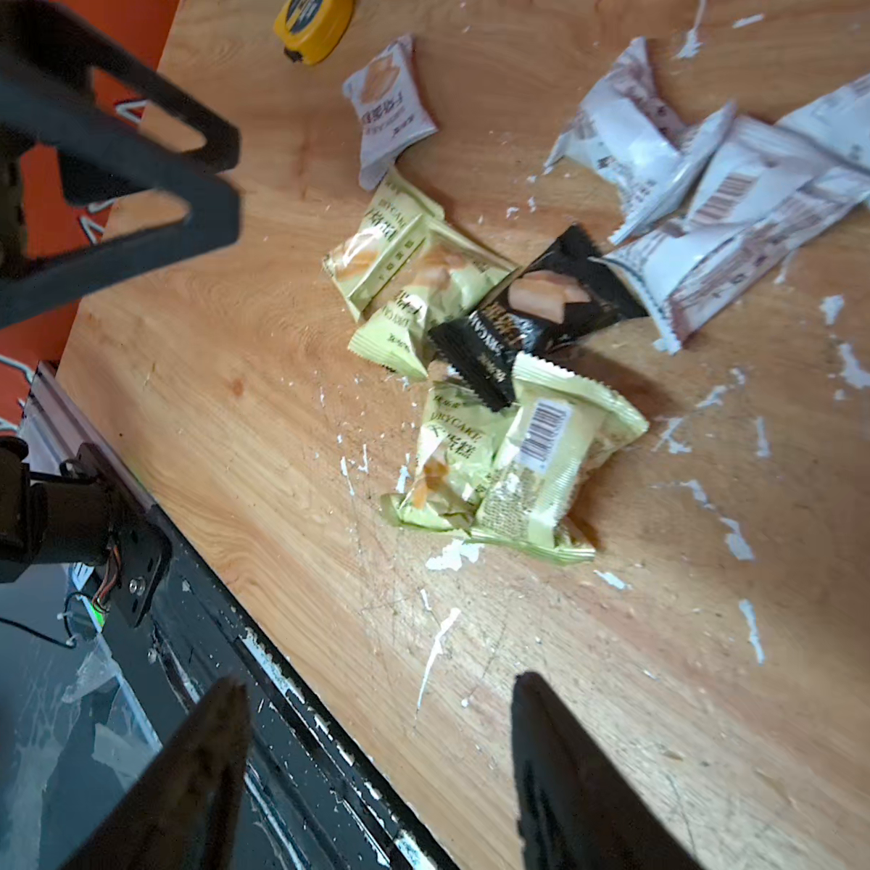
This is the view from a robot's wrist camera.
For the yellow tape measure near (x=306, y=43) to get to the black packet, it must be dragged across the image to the right.
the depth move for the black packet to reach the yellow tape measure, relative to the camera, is farther
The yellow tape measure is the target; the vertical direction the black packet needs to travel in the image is up.
